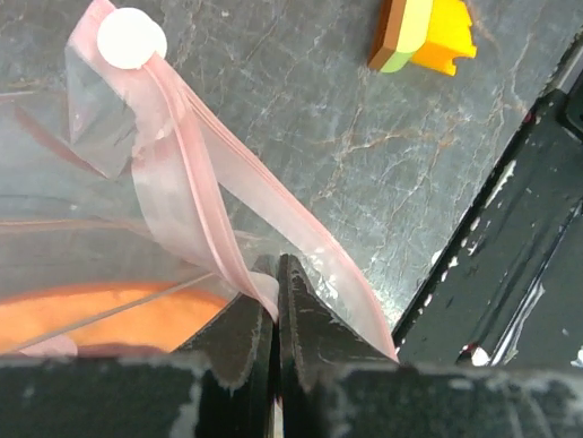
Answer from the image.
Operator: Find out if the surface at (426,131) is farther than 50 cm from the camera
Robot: No
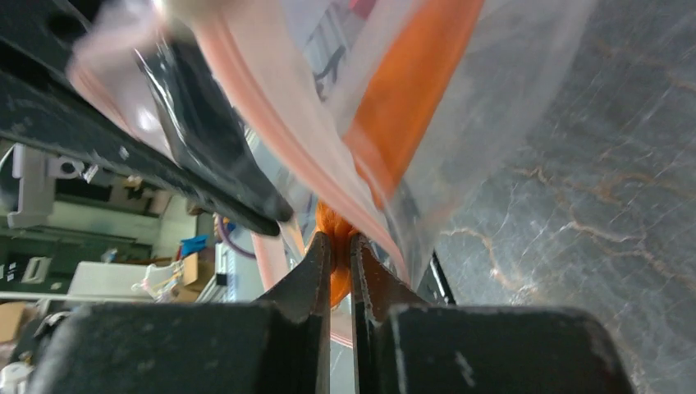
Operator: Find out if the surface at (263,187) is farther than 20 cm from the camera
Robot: No
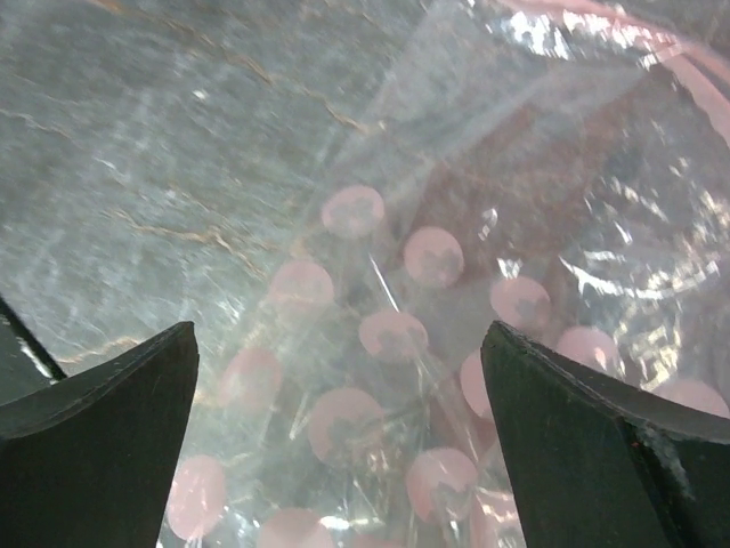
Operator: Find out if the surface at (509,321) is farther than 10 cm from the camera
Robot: Yes
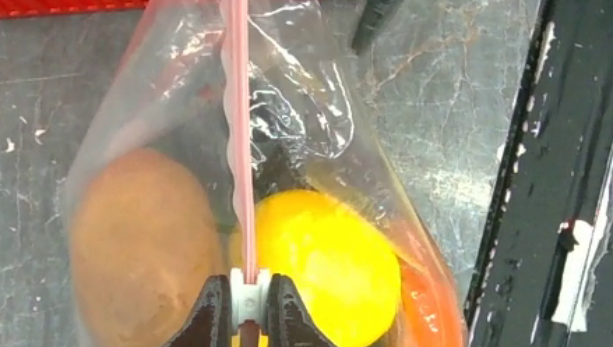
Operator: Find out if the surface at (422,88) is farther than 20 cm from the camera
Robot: Yes
